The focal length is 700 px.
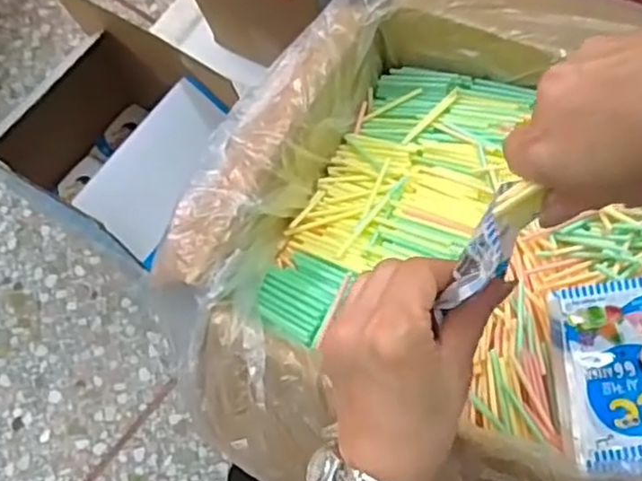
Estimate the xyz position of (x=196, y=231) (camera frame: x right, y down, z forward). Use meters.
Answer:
(-0.079, -0.005, 0.474)

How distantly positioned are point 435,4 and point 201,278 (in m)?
0.26

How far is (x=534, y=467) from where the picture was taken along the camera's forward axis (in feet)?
1.22

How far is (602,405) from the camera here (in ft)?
1.30

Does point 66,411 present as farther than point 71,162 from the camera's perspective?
Yes

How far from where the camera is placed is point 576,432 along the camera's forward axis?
1.298 ft

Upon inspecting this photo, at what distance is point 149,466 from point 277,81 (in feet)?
2.60

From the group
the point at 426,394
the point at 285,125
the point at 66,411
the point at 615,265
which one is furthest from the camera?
the point at 66,411

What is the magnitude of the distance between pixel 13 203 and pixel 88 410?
43.8 cm

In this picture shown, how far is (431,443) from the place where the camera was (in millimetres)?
309

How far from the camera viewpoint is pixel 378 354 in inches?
11.87

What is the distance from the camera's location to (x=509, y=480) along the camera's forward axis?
1.237ft

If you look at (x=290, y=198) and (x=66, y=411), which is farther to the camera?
(x=66, y=411)

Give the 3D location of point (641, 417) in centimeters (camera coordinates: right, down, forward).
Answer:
(19.0, 10.6, 38.8)

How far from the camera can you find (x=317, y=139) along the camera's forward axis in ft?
1.71

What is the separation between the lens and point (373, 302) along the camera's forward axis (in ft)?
1.06

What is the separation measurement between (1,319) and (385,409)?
1150 millimetres

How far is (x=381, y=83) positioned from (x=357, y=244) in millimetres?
155

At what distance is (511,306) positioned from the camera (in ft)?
1.47

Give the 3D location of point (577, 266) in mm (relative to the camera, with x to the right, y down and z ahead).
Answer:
(178, 18, 460)

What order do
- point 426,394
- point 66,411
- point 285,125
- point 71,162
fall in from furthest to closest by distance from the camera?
point 66,411, point 71,162, point 285,125, point 426,394

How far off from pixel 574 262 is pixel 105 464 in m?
0.94

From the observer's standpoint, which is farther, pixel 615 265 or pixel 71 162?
pixel 71 162
